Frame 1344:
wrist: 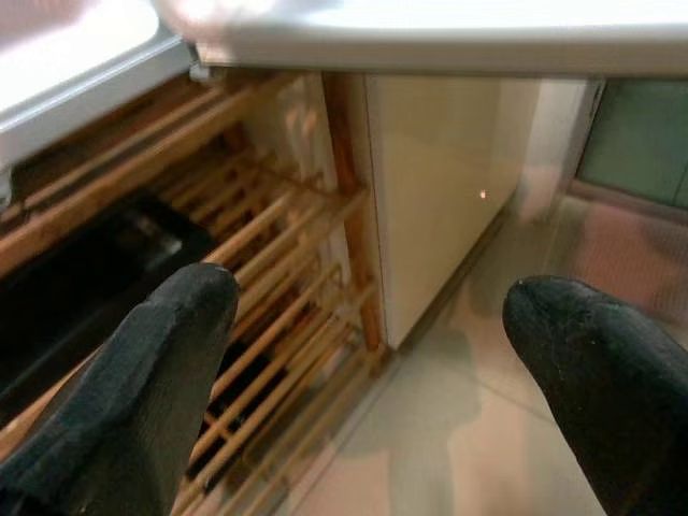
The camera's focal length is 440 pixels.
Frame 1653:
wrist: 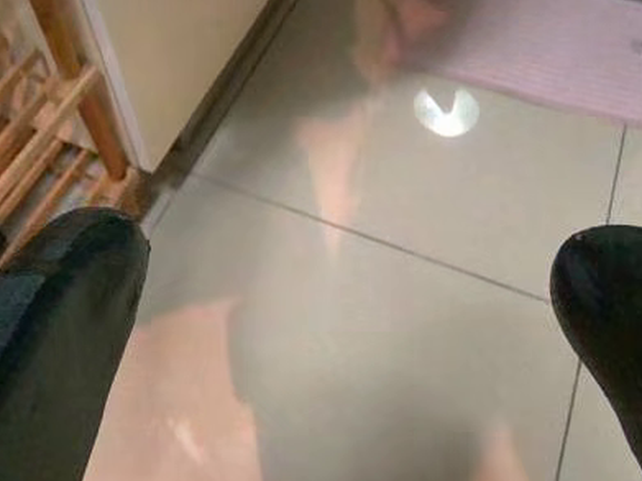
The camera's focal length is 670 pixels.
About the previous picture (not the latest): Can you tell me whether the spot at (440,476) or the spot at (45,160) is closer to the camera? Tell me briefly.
The spot at (45,160) sits closer.

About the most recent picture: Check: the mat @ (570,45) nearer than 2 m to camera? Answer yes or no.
yes

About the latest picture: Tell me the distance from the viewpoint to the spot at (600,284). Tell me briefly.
Approximately 0.090 m.

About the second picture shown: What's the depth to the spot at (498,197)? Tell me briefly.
The camera is 0.881 m from the spot at (498,197).

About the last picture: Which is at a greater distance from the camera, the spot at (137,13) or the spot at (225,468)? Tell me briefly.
The spot at (225,468), by depth.

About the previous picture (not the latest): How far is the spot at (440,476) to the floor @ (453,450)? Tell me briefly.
roughly 0.048 m

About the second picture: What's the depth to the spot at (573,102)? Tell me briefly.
I'd say 0.946 m.

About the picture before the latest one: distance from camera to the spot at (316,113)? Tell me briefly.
It's roughly 0.459 m from the lens.

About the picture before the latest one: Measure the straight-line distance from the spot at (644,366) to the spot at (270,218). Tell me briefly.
Close to 0.460 m.

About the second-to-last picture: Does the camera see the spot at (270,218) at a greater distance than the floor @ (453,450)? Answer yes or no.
no

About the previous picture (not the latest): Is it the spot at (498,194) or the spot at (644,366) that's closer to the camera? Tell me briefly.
The spot at (644,366) is nearer the lens.

